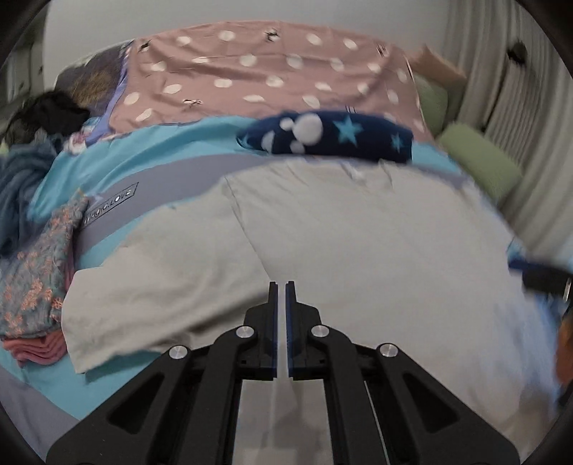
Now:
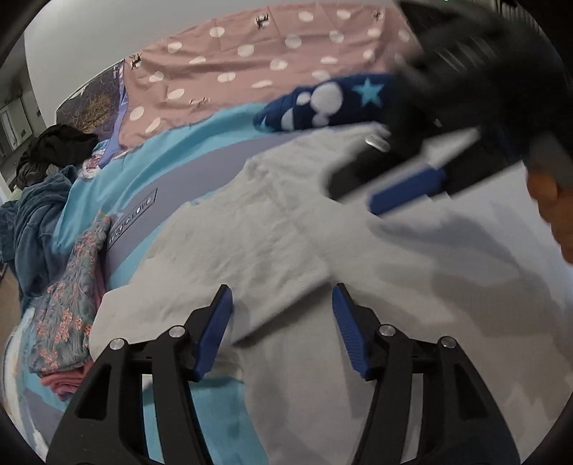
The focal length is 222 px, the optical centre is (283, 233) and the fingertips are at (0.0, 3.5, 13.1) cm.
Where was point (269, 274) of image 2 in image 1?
[222, 279]
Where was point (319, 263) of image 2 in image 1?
[262, 277]
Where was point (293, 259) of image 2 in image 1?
[243, 270]
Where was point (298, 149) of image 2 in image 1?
[269, 175]
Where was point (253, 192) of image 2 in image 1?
[222, 208]
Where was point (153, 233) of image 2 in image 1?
[129, 224]
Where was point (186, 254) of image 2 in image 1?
[159, 251]
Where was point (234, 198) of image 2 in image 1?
[206, 210]
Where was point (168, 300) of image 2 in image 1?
[137, 288]
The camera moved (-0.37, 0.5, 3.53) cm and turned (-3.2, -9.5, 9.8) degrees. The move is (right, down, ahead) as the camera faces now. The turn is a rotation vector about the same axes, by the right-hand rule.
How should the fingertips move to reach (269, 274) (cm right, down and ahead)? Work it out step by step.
In image 1: (222, 279)
Lens distortion: small
Corrected for the turn = (222, 279) rotated by (3.2, 9.5, -9.8) degrees = (268, 271)
Shift in y = 271 − 274 = -3 px, too small to triangulate
Depth by eye ≈ 13.2 cm
Right of the camera = (x − centre x) × depth ÷ focal length = (269 − 283) × 13.2 ÷ 222 = -0.8 cm
Down from the camera = (y − centre y) × depth ÷ focal length = (274 − 233) × 13.2 ÷ 222 = 2.4 cm
Offset = (right, down, depth) − fingertips = (-0.8, 2.4, 13.2) − (0.0, 3.5, 13.1) = (-0.8, -1.1, 0.1) cm
If I closed now, would that point be between the fingertips? yes
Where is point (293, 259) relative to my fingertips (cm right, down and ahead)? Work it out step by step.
In image 1: (243, 270)
Lens distortion: small
Corrected for the turn = (243, 270) rotated by (3.2, 9.5, -9.8) degrees = (286, 260)
Shift in x = 286 − 293 = -7 px, too small to triangulate
Depth by eye ≈ 13.8 cm
Right of the camera = (x − centre x) × depth ÷ focal length = (293 − 283) × 13.8 ÷ 222 = 0.6 cm
Down from the camera = (y − centre y) × depth ÷ focal length = (259 − 233) × 13.8 ÷ 222 = 1.6 cm
Offset = (right, down, depth) − fingertips = (0.6, 1.6, 13.8) − (0.0, 3.5, 13.1) = (0.6, -1.9, 0.7) cm
If I closed now, would that point be between the fingertips? maybe
